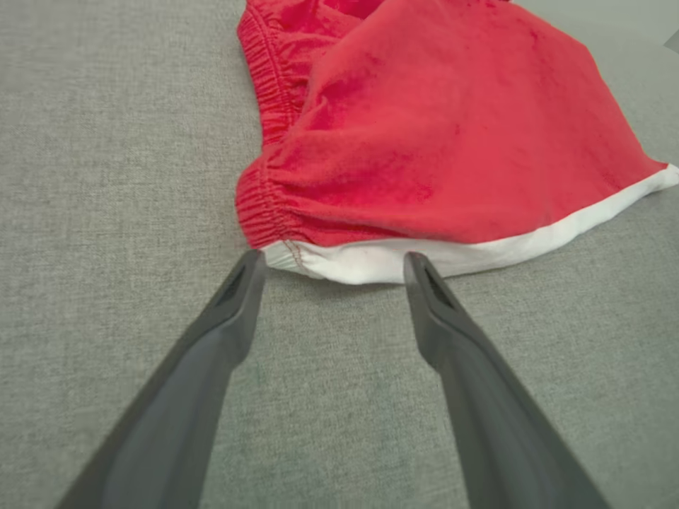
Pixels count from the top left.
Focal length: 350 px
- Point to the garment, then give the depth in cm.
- (438, 134), 17.0 cm
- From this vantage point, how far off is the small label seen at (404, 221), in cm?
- Small label not found
